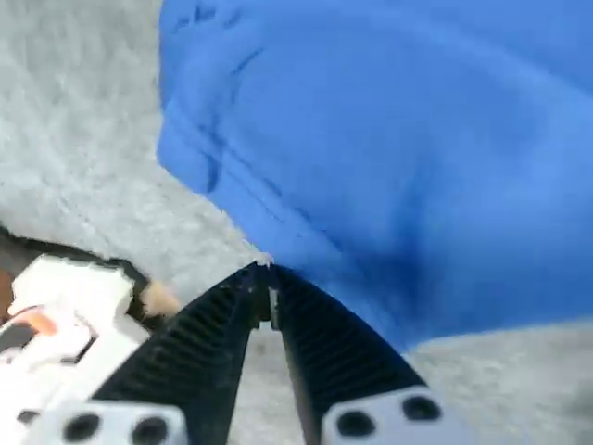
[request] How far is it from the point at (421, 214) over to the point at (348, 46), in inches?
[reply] Between the point at (421, 214) and the point at (348, 46), the distance is 2.0 inches.
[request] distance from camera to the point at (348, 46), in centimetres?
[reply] The z-distance from the camera to the point at (348, 46) is 9.4 centimetres.
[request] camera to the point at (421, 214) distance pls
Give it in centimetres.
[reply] The range from the camera to the point at (421, 214) is 11.7 centimetres.
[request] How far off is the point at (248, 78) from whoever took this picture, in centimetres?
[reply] The point at (248, 78) appears at a camera distance of 10.7 centimetres.
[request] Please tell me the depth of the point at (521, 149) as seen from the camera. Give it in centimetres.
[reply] Looking through the camera, the point at (521, 149) is about 9.7 centimetres away.
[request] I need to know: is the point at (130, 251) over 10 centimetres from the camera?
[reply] Yes
